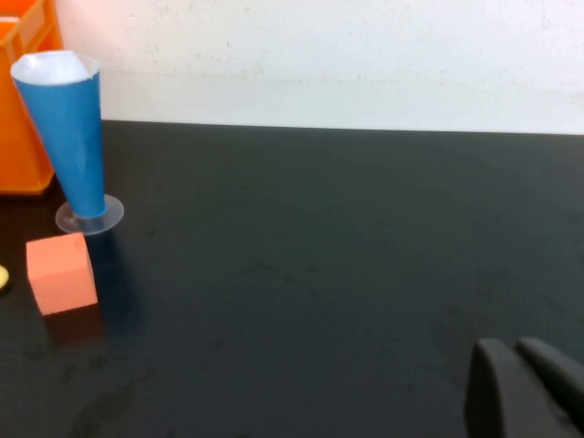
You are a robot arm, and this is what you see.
<question>So how far away from us is pixel (433, 86) in this picture? Tell me briefly.</question>
<answer>Somewhere near 58.7 cm.</answer>
<question>Looking at this photo, is pixel (359, 274) or pixel (454, 53) farther from where the picture was taken? Answer in a sentence.</question>
<answer>That's pixel (454, 53).</answer>
<question>Estimate the true distance between pixel (193, 54) and pixel (208, 271). Tell me briefly.</question>
<answer>Around 25.5 cm.</answer>
<question>What's the depth to pixel (96, 103)? Tell me briefly.</question>
<answer>Estimated at 40.1 cm.</answer>
<question>Roughly how far is pixel (454, 53) from pixel (96, 103) in the actual scene? Tell me briefly.</question>
<answer>About 35.6 cm apart.</answer>
<question>Please tell me the depth of pixel (208, 271) as seen from the camera. Tell me briefly.</question>
<answer>About 41.8 cm.</answer>
